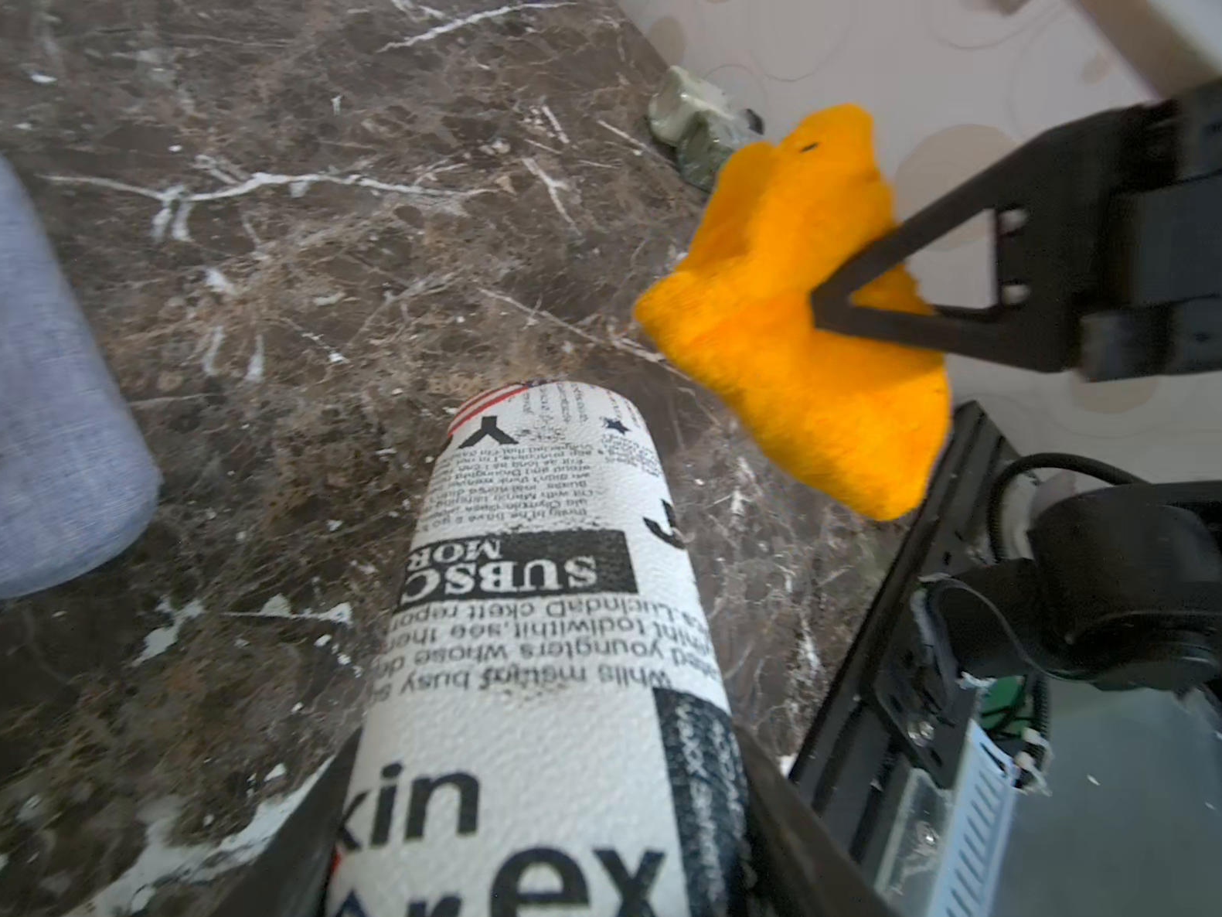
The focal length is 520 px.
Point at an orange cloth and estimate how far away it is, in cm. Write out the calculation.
Position in the image: (839, 400)
Opposite edges: (734, 154), (838, 499)
Span in the image = √((838 - 734)² + (499 - 154)²) = 360 px
Actual span ≈ 13.9 cm
Distance = focal length · actual span / span in the image = 520 · 13.9 / 360 = 20.1 cm
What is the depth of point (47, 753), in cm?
15.5
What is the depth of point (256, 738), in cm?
17.9
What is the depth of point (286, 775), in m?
0.18
